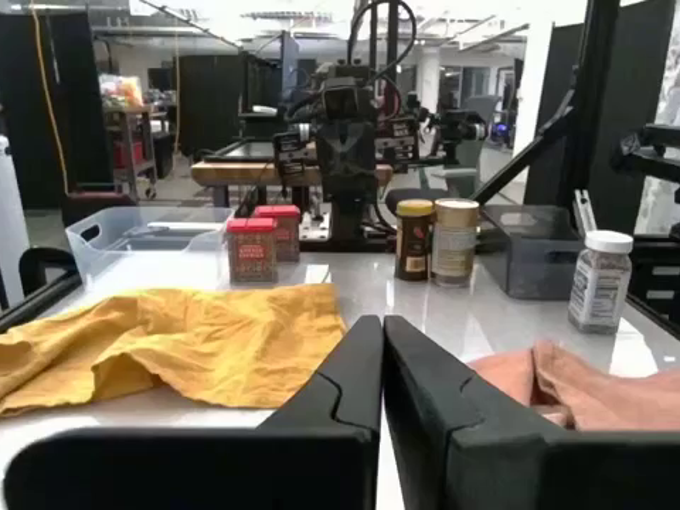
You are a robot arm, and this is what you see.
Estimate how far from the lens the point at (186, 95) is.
4.16 m
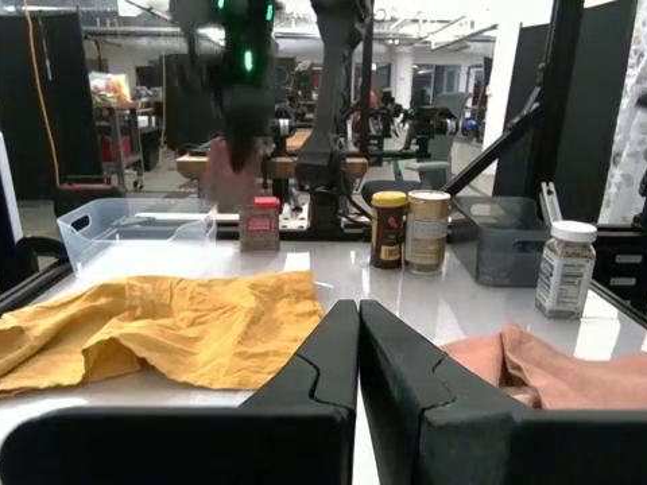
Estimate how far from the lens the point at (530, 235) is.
0.55 m
